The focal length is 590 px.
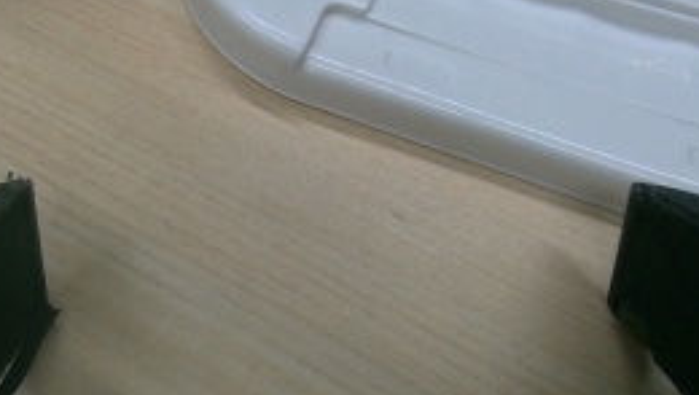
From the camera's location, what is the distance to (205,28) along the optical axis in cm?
11.2

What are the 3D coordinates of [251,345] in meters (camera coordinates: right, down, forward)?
(-0.016, 0.023, 0.093)

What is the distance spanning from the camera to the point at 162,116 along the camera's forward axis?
10.8 cm

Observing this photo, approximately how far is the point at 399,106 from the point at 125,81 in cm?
5.4

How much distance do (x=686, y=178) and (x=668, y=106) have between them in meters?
0.015

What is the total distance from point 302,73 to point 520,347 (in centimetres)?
5.9

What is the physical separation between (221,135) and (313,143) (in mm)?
17

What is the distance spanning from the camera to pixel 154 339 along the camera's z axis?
92 mm

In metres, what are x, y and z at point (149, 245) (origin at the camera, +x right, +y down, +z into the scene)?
(-0.035, 0.008, 0.098)

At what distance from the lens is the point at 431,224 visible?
10.6cm

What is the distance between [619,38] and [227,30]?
0.252 feet

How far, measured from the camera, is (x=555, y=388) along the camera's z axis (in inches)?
3.81

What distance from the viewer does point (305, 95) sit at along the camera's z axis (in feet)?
0.359

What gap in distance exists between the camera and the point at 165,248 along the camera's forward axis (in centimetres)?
9.8

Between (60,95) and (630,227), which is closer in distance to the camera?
(630,227)

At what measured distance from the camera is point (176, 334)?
92mm

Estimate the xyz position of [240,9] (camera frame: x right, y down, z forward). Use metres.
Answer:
(-0.020, -0.035, 0.104)

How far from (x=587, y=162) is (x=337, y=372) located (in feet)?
0.179

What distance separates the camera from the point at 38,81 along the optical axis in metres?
0.108

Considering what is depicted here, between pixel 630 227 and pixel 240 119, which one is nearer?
pixel 630 227
